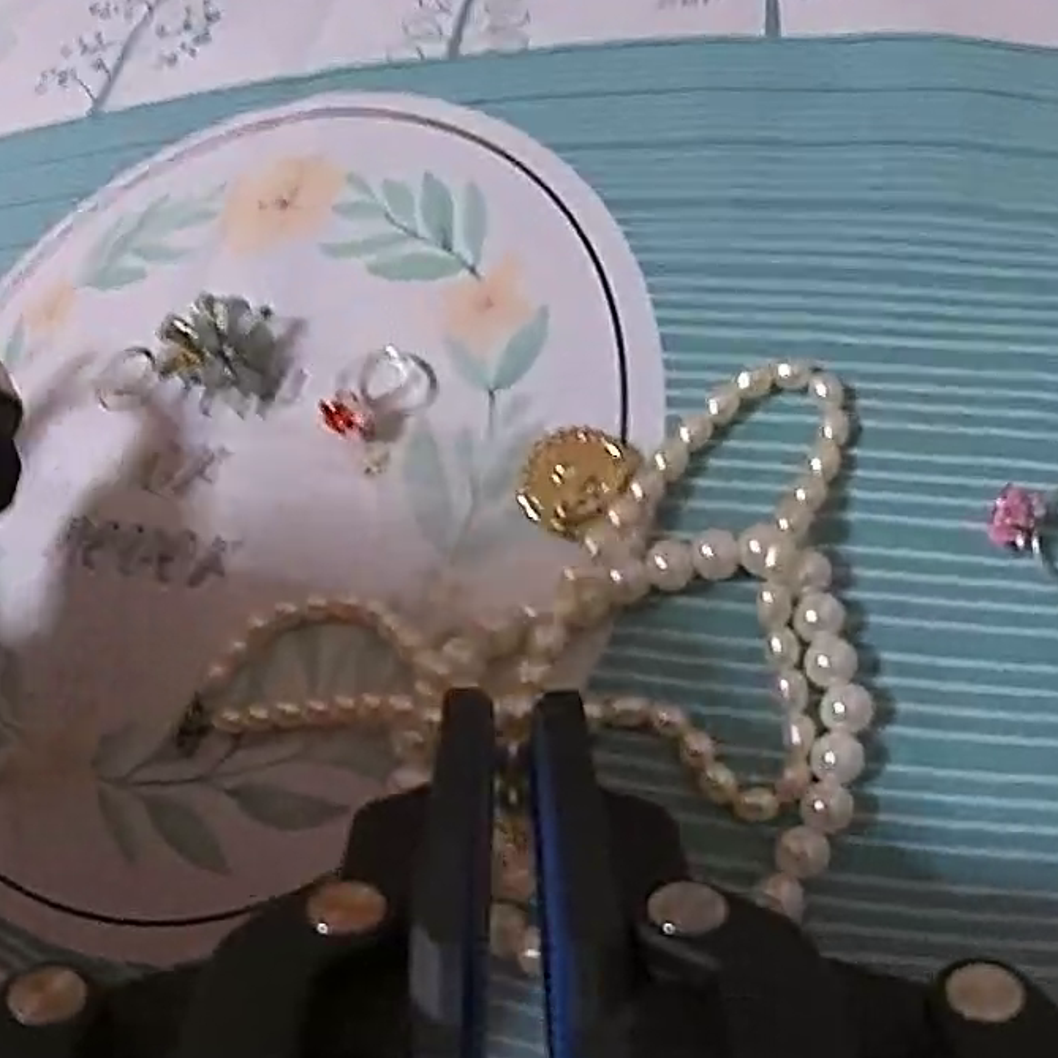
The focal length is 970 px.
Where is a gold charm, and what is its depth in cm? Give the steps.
Pixel: (578, 465)
Opposite edges: (547, 530), (597, 431)
Size in the image = sqrt((597 - 547)**2 + (530 - 431)**2) = 111 px
Physical size ~ 1.9 cm
Distance = focal length * physical size / size in the image = 970 * 1.9 / 111 = 16.6 cm
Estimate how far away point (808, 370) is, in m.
0.161
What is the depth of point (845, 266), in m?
0.169
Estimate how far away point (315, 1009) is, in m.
0.069
